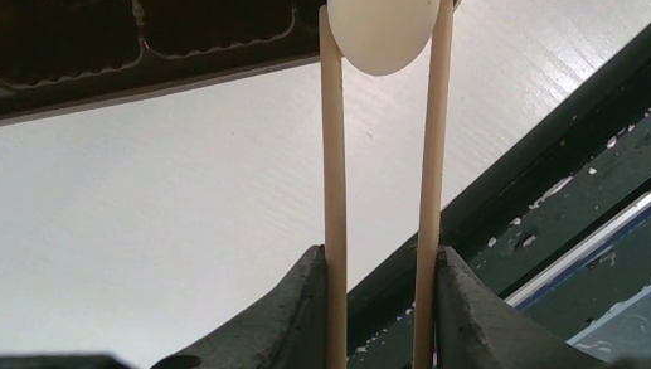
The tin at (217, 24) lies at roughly 16 cm from the camera.
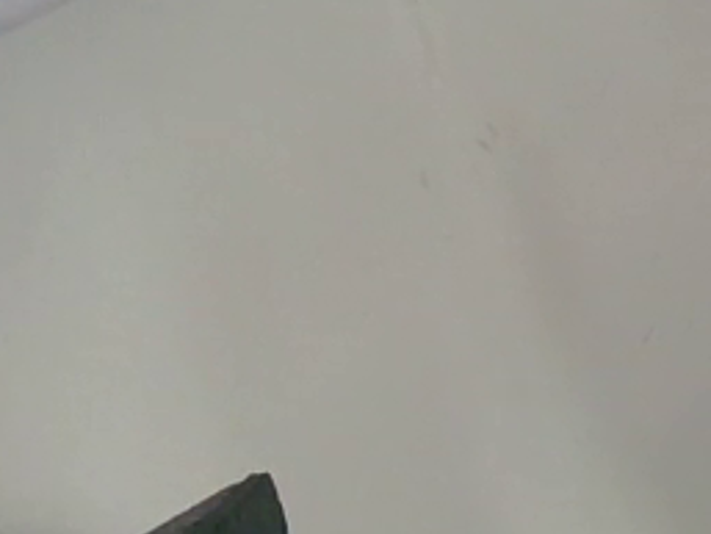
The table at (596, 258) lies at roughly 48 cm from the camera.
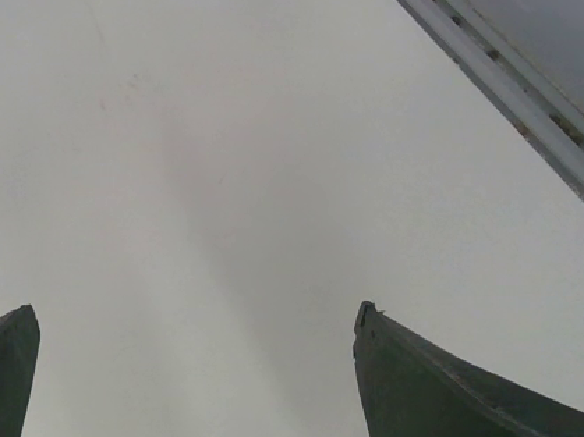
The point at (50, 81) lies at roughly 53 cm from the camera.
